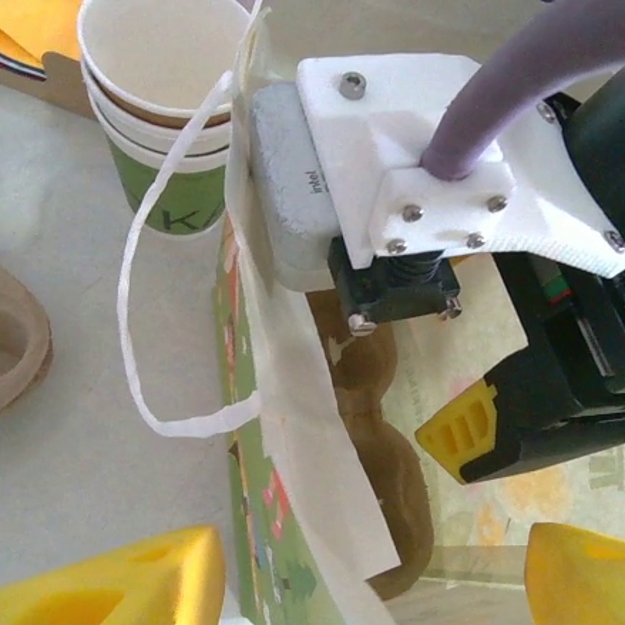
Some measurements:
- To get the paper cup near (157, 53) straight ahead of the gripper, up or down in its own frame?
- Move up.
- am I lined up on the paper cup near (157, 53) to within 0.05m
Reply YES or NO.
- NO
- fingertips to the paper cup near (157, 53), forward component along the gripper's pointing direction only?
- Estimated 230mm.
